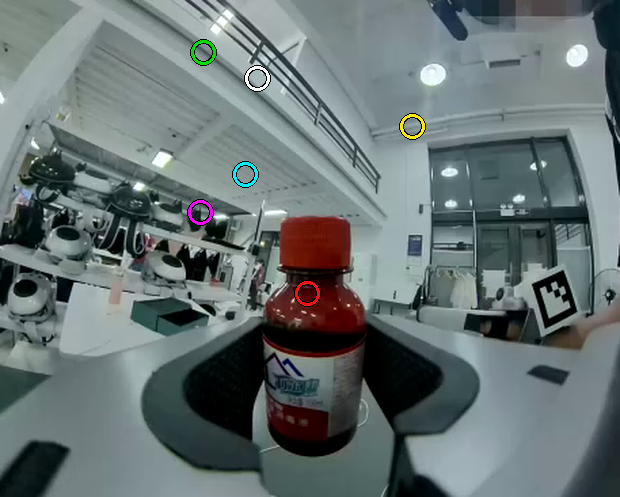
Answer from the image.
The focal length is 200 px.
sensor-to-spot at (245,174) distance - 3.49 m
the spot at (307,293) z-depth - 0.09 m
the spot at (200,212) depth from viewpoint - 2.04 m
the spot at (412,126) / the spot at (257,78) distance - 4.05 m
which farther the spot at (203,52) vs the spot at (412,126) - The spot at (412,126)
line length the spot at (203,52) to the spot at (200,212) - 1.56 m
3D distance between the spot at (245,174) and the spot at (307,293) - 3.85 m
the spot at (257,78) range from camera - 1.48 m
